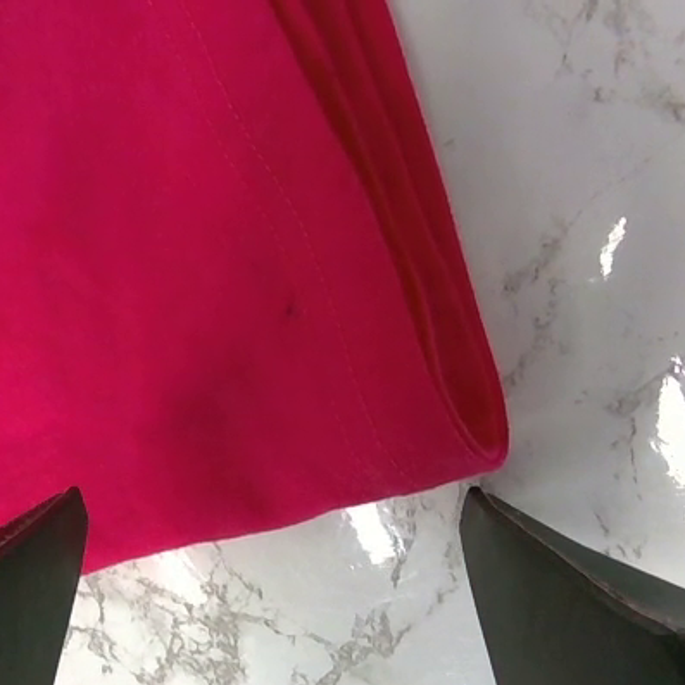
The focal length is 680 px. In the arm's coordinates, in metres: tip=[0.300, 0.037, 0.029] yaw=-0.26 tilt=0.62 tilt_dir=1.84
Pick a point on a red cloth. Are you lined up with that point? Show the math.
Red cloth: pixel (123, 251)
Where the gripper would land, going straight down: (290, 485)
Gap right in the picture ≈ -0.041 m
Gap up in the picture ≈ 0.053 m
Picture right, in the arm's axes = (cos(yaw), sin(yaw)) = (cos(-0.26), sin(-0.26)) = (0.966, -0.257)
Picture up, in the arm's axes = (-sin(yaw), cos(yaw)) = (0.257, 0.966)
Move = gap right · picture right + gap up · picture up = -0.041 · (0.966, -0.257) + 0.053 · (0.257, 0.966) = (-0.026, 0.062) m
New position = tip + move = (0.300, 0.037) + (-0.026, 0.062) = (0.274, 0.099) m
Distance to move = √((-0.026)² + 0.062²) = 0.067 m
Lined up (within 0.02 m)? 0.067 ≥ 0.02, so no
